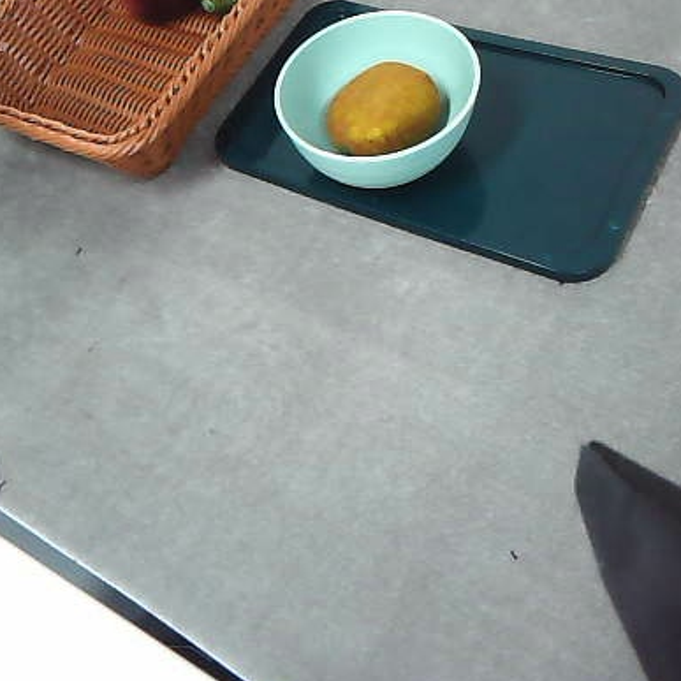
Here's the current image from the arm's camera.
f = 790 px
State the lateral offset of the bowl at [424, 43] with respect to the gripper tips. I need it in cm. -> 9 cm right
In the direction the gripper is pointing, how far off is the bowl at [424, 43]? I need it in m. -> roughly 0.40 m
